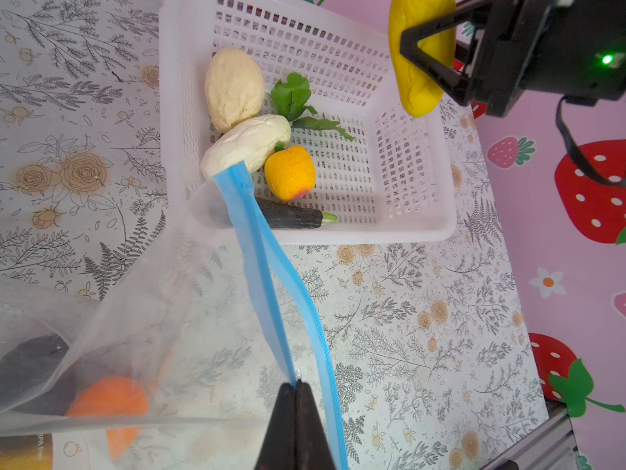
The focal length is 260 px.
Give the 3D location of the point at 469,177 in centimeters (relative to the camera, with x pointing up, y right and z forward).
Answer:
(11.3, 33.3, 59.4)

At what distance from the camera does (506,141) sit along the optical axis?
659 mm

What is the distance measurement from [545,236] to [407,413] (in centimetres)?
47.8

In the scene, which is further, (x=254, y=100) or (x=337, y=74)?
(x=337, y=74)

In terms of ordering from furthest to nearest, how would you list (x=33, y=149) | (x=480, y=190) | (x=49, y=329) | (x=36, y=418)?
(x=480, y=190), (x=33, y=149), (x=49, y=329), (x=36, y=418)

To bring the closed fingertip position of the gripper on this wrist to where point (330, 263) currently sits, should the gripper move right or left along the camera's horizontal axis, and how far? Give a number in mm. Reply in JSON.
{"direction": "right", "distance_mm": 31}

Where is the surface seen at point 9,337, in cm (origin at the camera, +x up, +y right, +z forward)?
(-8.6, -27.4, 21.4)

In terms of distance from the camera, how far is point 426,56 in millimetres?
243

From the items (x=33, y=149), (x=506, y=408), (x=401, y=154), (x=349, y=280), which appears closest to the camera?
(x=33, y=149)

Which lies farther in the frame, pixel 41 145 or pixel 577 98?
pixel 41 145

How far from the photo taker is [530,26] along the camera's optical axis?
7.03 inches

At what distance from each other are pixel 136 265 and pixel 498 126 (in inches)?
31.28

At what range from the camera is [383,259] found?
0.433 m

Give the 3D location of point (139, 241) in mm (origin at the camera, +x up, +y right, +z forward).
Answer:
(-7, -193, 278)

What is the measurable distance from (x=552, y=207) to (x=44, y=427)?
840 mm

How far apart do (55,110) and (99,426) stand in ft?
0.975

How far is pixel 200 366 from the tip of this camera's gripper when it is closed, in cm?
22.4

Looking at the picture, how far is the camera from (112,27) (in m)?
0.313

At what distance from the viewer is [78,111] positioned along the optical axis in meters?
0.278

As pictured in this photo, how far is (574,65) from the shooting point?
19.0 cm

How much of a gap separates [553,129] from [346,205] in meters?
0.494

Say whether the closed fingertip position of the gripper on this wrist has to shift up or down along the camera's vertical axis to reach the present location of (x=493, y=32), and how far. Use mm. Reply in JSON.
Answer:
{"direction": "up", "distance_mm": 183}

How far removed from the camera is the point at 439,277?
48.5 centimetres

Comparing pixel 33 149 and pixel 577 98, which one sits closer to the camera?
pixel 577 98

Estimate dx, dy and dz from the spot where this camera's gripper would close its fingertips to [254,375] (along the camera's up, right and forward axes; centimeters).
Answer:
(-10.0, -6.3, 20.8)

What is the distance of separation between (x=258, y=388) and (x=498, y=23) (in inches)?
14.57

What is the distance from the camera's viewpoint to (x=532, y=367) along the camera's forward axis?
0.557m
